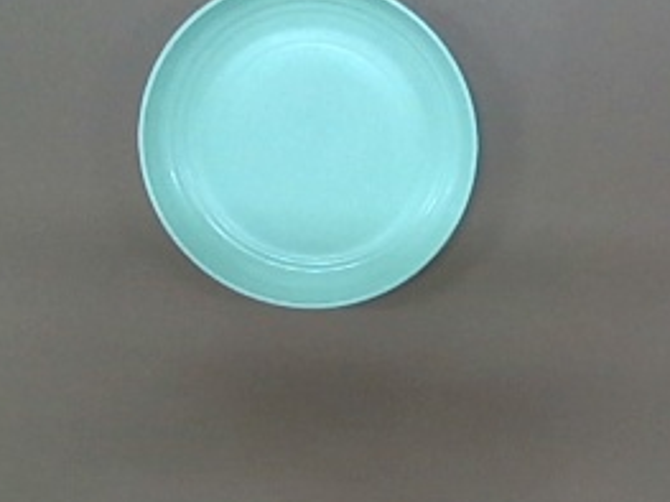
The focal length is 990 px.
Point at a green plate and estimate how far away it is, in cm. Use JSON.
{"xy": [309, 143], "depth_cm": 60.1}
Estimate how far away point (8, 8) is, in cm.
58.0
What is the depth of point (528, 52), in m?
0.598
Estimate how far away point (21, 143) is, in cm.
59.8
